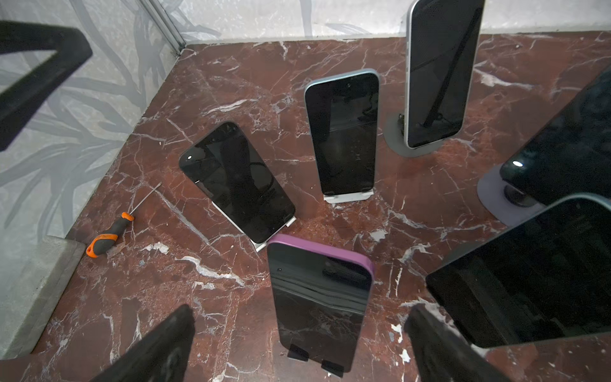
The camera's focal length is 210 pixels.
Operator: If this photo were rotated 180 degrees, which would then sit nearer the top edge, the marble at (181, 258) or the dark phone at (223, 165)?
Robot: The marble
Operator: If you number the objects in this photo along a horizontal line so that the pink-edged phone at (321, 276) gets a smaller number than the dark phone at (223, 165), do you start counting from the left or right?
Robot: Right
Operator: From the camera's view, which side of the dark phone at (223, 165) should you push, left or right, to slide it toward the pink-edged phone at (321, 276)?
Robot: Left
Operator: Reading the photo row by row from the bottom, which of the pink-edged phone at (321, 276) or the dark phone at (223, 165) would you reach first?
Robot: The pink-edged phone
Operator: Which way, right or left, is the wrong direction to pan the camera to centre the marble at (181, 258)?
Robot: Right
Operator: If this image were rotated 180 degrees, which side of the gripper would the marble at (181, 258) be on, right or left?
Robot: Right
